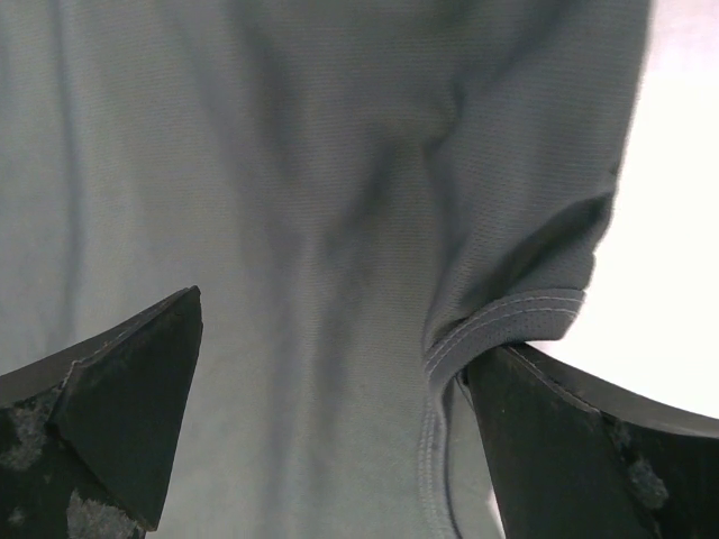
1. What depth would a depth sensor at the camera report for the spot at 294,23, in m? No need to be exact.
0.13 metres
2. What's the z-distance of the spot at 27,294 from the camera, in m? No need to be exact.
0.22 metres
3. Estimate the distance from the camera to the spot at 17,213. (Unit: m) No need to be exact.
0.20 metres
4. Next, the distance between the spot at 376,177 and the spot at 600,94. (Unit: m) No need to be exact.
0.06 metres
